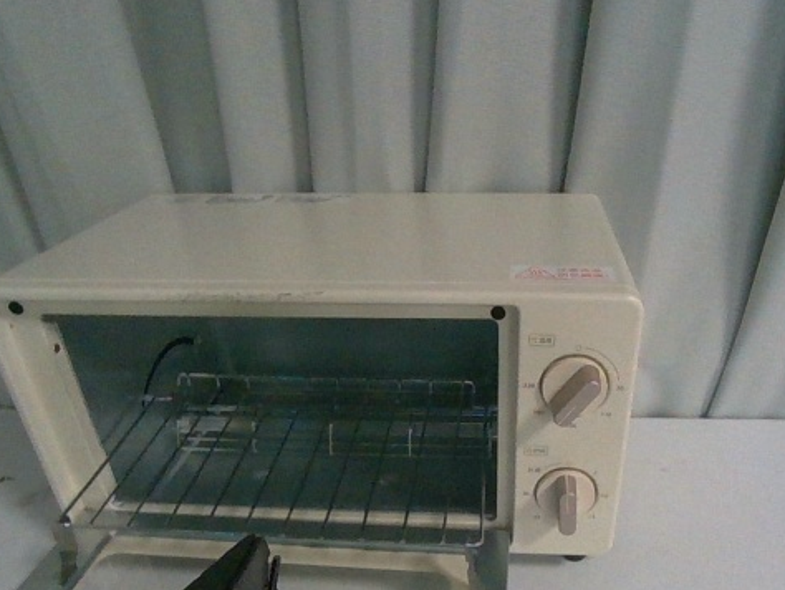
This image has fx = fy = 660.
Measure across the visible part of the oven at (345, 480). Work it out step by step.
Real size ~ 35.4 cm
Edge pixels: (38, 452), (616, 506)
Apparent size = sqrt((616 - 38)**2 + (506 - 452)**2) = 581 px
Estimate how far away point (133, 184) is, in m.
0.502
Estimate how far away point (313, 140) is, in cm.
47.7
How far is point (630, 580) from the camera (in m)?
0.438
